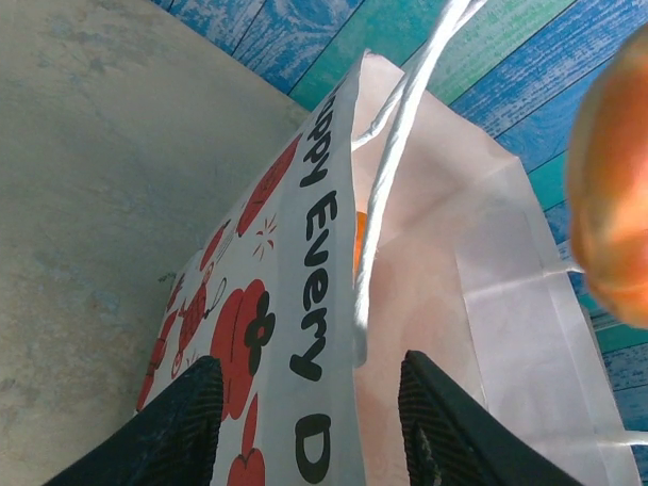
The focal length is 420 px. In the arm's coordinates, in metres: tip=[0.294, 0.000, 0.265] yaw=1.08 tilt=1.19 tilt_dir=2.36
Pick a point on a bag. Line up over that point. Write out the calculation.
Bag: at (462, 291)
Where the gripper would land: (81, 473)
Error right in the image ≈ 0.136 m
Error up in the image ≈ 0.081 m
Image right, in the arm's axes = (cos(yaw), sin(yaw)) = (cos(1.08), sin(1.08)) = (0.471, 0.882)
Image up, in the arm's axes = (-sin(yaw), cos(yaw)) = (-0.882, 0.471)
Move = error right × image right + error up × image up = 0.136 × (0.471, 0.882) + 0.081 × (-0.882, 0.471) = (-0.007, 0.158) m
Target = tip + move = (0.294, 0.000) + (-0.007, 0.158) = (0.287, 0.158) m
Distance to move = √((-0.007)² + 0.158²) = 0.158 m
Lined up before moving (within 0.02 m)? 0.158 ≥ 0.02, so no
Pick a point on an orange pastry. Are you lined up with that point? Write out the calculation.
Orange pastry: at (609, 144)
Where the gripper would land: (81, 473)
Error right in the image ≈ 0.063 m
Error up in the image ≈ 0.061 m
Image right, in the arm's axes = (cos(yaw), sin(yaw)) = (cos(1.08), sin(1.08)) = (0.471, 0.882)
Image up, in the arm's axes = (-sin(yaw), cos(yaw)) = (-0.882, 0.471)
Move = error right × image right + error up × image up = 0.063 × (0.471, 0.882) + 0.061 × (-0.882, 0.471) = (-0.024, 0.084) m
Target = tip + move = (0.294, 0.000) + (-0.024, 0.084) = (0.270, 0.084) m
Distance to move = √((-0.024)² + 0.084²) = 0.087 m
Lined up (within 0.02 m)? 0.087 ≥ 0.02, so no
